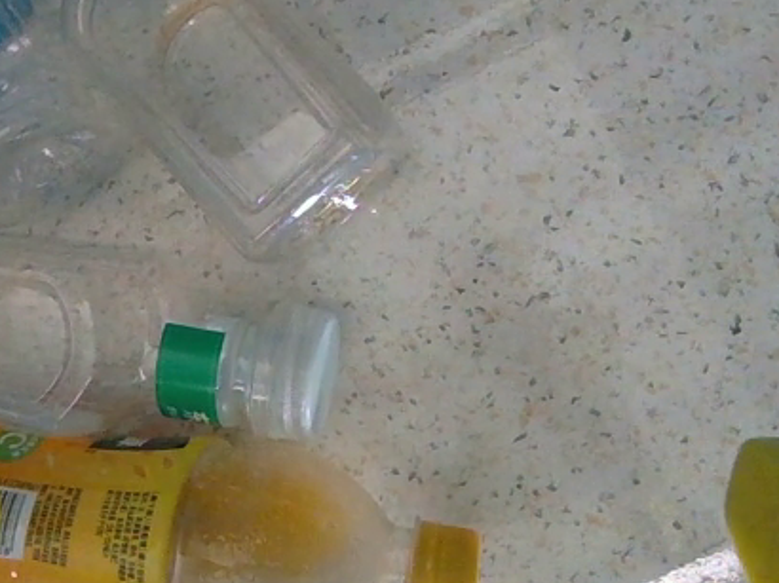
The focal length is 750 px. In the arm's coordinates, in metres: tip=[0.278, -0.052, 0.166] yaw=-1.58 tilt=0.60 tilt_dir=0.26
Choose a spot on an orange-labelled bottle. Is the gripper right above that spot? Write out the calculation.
Orange-labelled bottle: at (194, 545)
Where the gripper would land: (443, 357)
Error right in the image ≈ -0.063 m
Error up in the image ≈ -0.045 m
Image right, in the arm's axes = (cos(yaw), sin(yaw)) = (cos(-1.58), sin(-1.58)) = (-0.009, -1.000)
Image up, in the arm's axes = (-sin(yaw), cos(yaw)) = (1.000, -0.009)
Move = error right × image right + error up × image up = -0.063 × (-0.009, -1.000) + (-0.045) × (1.000, -0.009) = (-0.044, 0.063) m
New position = tip + move = (0.278, -0.052) + (-0.044, 0.063) = (0.234, 0.011) m
Distance to move = √((-0.044)² + 0.063²) = 0.077 m
Lined up (within 0.02 m)? 0.077 ≥ 0.02, so no
